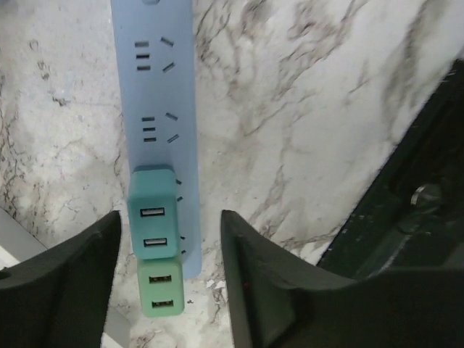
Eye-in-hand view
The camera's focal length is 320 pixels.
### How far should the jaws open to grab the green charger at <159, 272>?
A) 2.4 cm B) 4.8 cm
A

